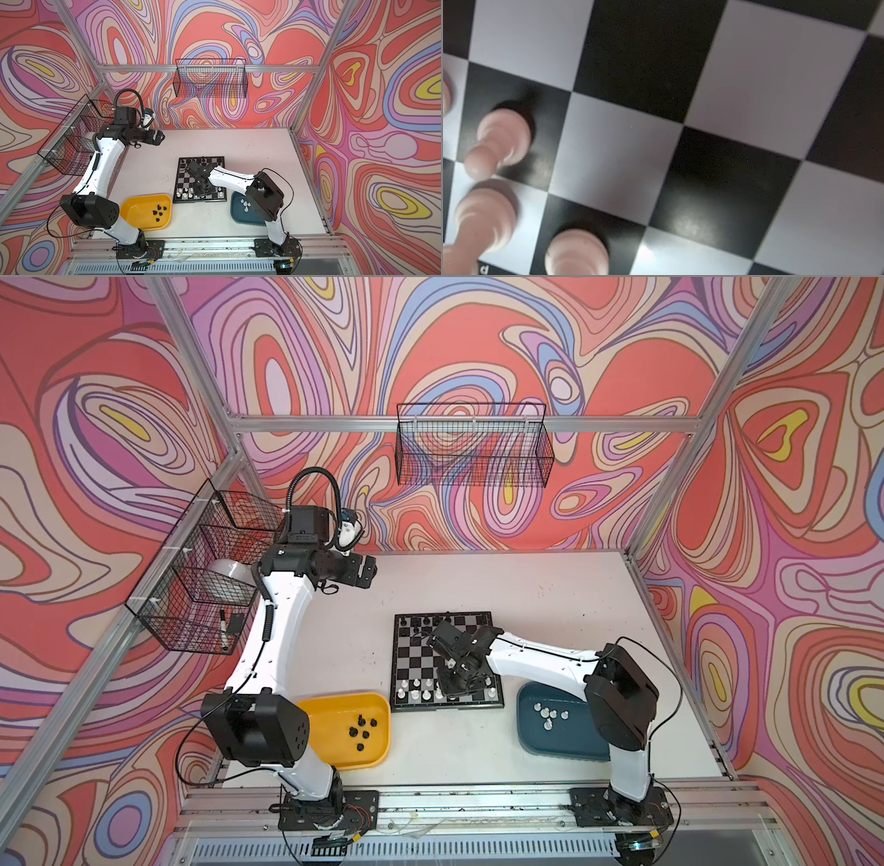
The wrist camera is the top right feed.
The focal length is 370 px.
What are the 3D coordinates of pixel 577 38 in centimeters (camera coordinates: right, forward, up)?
(-2.3, 9.7, 2.5)

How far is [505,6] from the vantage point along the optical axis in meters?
0.092

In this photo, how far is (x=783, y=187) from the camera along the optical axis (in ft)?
0.376

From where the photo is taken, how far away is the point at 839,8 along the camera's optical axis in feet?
0.329

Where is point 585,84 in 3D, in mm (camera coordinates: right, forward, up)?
(-22, 101, 14)

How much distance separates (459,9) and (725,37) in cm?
7.1

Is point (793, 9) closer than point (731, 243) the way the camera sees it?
Yes

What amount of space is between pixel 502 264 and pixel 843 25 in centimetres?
11.6

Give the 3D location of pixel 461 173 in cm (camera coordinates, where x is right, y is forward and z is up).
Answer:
(-6.4, 10.7, -1.1)

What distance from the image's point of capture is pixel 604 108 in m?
0.104

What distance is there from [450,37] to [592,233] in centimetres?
7.0

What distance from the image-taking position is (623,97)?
0.338 feet

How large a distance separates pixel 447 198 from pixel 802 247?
0.108 metres

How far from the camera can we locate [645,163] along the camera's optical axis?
11.0 cm

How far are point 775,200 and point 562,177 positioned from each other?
0.059 metres

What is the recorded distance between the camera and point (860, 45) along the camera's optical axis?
0.104 meters

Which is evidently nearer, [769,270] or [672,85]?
[672,85]

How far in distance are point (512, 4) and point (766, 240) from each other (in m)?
0.094

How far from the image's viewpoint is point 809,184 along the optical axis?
0.115 m

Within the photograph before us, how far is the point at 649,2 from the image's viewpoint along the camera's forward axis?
9.6cm
